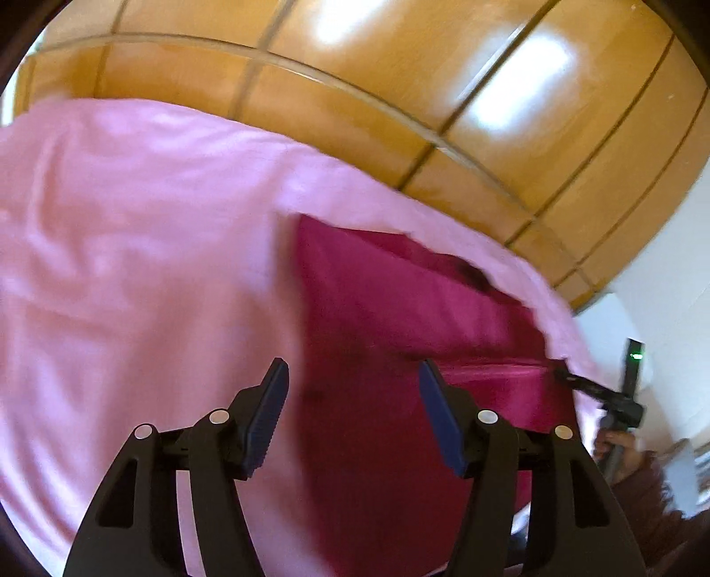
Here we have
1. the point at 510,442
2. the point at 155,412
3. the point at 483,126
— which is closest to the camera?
the point at 510,442

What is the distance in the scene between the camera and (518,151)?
491 millimetres

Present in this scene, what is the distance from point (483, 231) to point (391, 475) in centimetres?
68.3

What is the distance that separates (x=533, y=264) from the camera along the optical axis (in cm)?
78.2

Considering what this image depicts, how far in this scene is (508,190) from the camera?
57.8 centimetres

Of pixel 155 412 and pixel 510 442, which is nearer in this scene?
pixel 510 442

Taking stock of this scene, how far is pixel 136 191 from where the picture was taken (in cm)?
19.0

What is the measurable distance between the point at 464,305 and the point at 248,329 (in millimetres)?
233

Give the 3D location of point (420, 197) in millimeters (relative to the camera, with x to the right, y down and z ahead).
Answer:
(149, -224, 599)

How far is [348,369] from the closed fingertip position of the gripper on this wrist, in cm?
6.2

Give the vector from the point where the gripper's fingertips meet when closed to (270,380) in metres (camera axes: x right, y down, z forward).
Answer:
(-0.032, -0.002, -0.034)

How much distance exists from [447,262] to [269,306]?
0.871ft

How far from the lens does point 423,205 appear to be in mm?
514

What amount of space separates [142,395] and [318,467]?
0.378 feet

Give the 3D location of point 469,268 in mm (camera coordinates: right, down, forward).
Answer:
(175, -40, 399)

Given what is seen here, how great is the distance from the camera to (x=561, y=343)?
529mm

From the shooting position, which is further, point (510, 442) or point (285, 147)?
point (285, 147)

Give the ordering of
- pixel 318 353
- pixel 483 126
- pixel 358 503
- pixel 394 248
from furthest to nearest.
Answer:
pixel 483 126 → pixel 394 248 → pixel 318 353 → pixel 358 503

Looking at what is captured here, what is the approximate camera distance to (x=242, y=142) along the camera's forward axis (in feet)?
1.07

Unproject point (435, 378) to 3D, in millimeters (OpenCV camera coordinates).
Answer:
(31, 33, 100)

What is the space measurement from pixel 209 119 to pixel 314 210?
0.26 metres

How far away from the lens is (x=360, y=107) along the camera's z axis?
0.43 metres

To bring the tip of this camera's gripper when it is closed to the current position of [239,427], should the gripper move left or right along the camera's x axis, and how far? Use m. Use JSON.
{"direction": "left", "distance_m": 0.035}

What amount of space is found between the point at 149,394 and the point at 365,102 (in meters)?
0.54

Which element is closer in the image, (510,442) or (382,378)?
(510,442)

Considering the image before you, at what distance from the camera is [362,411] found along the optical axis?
0.573ft

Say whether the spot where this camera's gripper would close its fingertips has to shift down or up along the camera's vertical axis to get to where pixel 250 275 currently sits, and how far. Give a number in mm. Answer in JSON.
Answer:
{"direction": "up", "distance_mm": 49}
